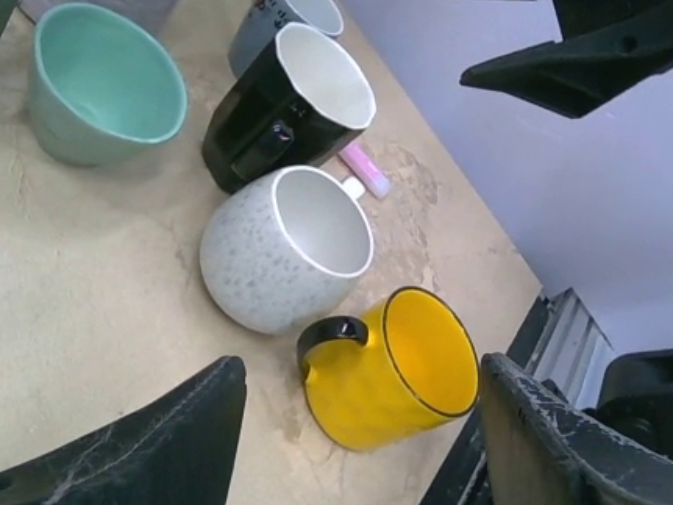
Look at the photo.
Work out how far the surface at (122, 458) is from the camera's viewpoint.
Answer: around 3.4 inches
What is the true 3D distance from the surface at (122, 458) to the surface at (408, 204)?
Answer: around 21.5 inches
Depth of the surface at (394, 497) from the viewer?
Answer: around 16.2 inches
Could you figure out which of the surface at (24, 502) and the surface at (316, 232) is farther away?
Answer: the surface at (316, 232)
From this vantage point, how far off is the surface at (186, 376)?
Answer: around 14.1 inches
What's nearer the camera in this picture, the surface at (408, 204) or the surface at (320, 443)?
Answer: the surface at (320, 443)
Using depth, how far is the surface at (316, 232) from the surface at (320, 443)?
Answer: around 5.5 inches
